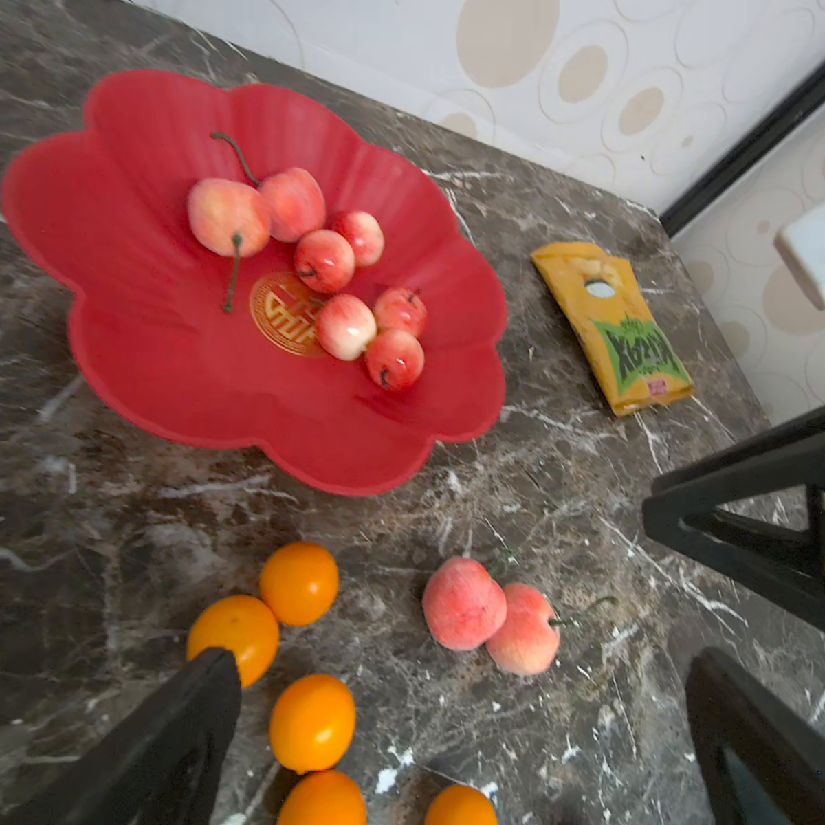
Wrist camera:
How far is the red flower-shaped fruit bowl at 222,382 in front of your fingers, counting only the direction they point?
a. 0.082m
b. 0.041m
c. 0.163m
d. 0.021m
c. 0.163m
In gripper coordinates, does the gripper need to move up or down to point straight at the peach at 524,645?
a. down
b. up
a. down
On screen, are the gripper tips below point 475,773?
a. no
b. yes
a. no
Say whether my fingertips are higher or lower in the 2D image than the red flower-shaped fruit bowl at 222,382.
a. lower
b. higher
a. lower
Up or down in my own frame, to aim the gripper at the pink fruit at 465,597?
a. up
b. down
b. down
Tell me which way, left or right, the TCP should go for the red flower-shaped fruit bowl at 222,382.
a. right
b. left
b. left
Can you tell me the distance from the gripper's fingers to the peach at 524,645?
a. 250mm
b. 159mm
b. 159mm
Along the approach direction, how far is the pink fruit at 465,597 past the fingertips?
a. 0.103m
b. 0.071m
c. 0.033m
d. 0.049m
a. 0.103m
